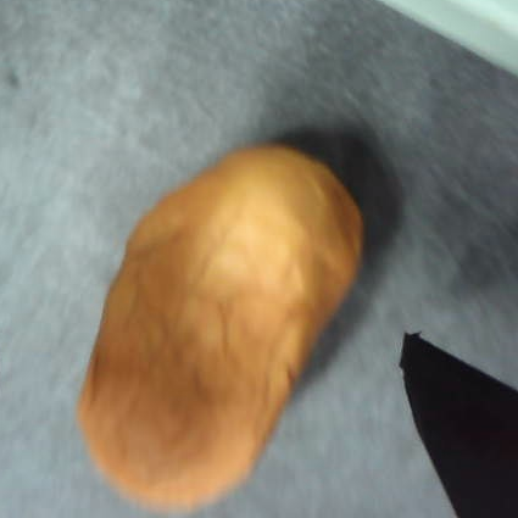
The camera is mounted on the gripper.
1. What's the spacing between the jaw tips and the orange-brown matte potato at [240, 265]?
1.0 inches
